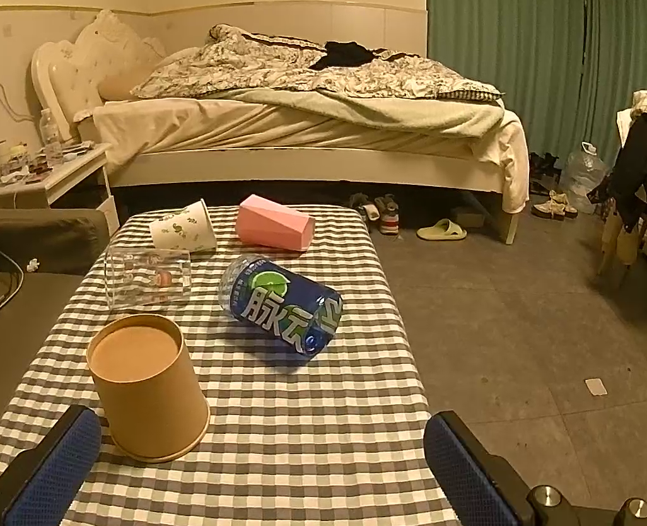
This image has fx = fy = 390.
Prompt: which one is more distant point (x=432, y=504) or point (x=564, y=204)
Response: point (x=564, y=204)

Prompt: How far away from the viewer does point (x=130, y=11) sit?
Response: roughly 2.06 m

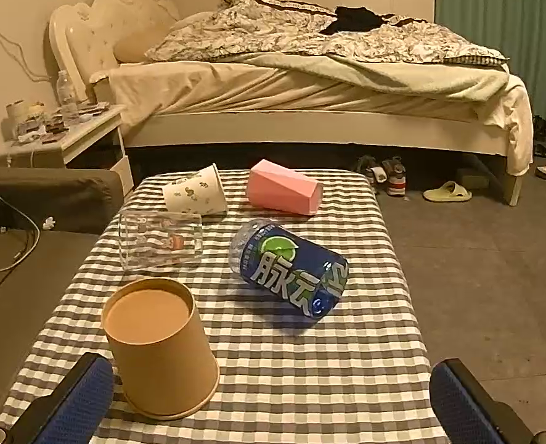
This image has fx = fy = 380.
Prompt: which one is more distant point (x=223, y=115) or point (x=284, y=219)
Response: point (x=223, y=115)

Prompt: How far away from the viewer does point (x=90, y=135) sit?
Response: roughly 1.27 m

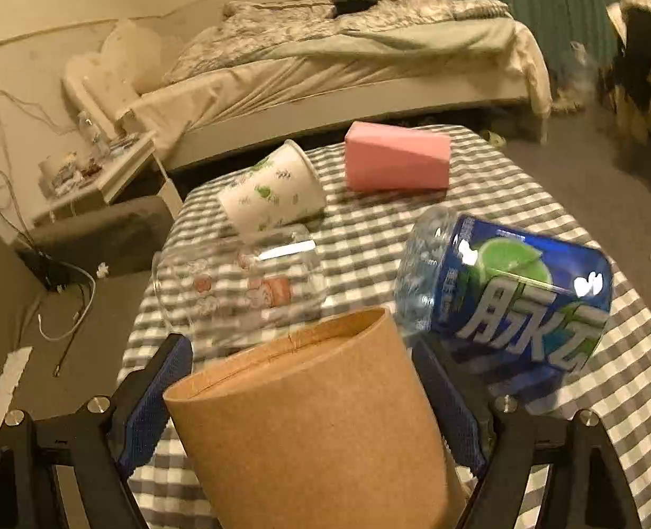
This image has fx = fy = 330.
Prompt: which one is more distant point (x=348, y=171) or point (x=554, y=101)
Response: point (x=554, y=101)

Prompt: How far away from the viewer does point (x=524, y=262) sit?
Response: roughly 0.13 m

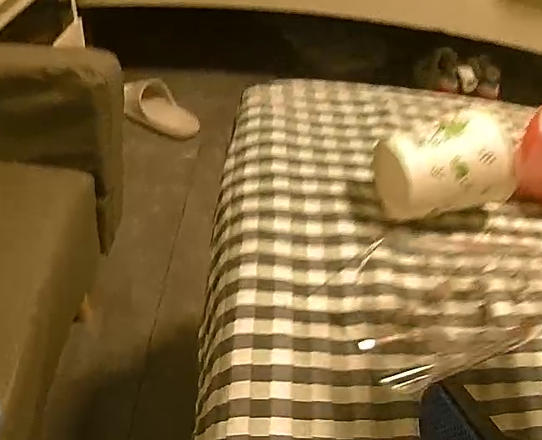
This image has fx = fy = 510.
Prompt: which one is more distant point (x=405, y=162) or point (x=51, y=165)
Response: point (x=51, y=165)

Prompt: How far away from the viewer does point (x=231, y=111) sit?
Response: roughly 1.34 m

